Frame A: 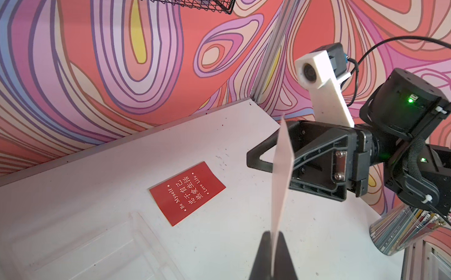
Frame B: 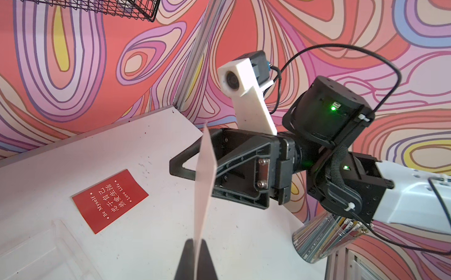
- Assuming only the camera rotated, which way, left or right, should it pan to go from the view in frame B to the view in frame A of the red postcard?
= left
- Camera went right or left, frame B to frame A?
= left
